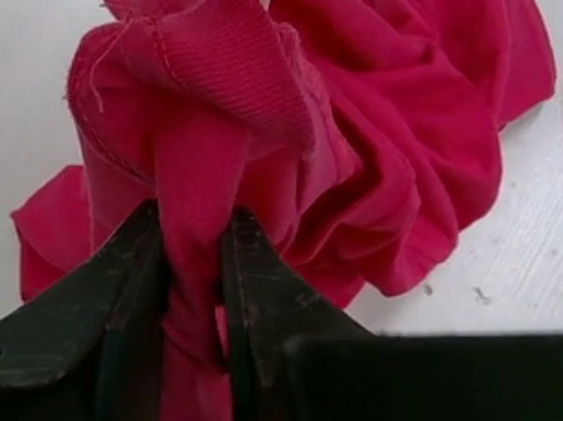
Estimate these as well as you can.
range to pixel 357,223 ... 28.2 centimetres
pixel 313,144 depth ... 13.4 centimetres
pixel 170,368 → pixel 433,171 length ... 19.6 centimetres
estimated 3D distance, pixel 183,311 to pixel 168,396 ... 1.6 centimetres
more remote of pixel 183,311 and pixel 433,171 ... Pixel 433,171
